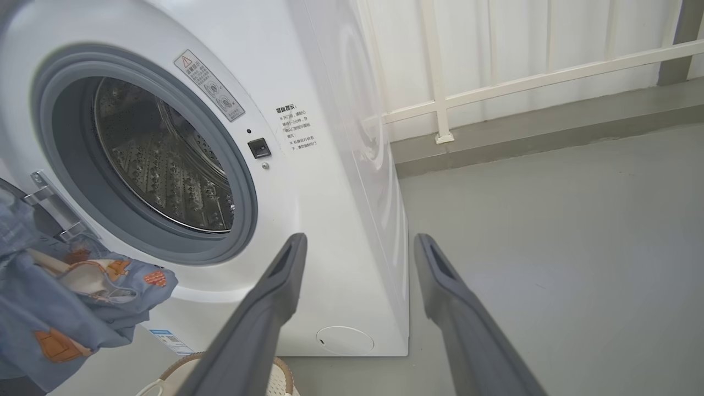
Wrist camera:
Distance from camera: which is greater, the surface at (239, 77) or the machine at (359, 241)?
the machine at (359, 241)
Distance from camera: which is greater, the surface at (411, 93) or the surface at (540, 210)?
the surface at (411, 93)
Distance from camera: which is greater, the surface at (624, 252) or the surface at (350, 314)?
the surface at (624, 252)
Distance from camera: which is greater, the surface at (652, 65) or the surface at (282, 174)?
the surface at (652, 65)
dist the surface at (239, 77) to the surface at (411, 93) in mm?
882 millimeters
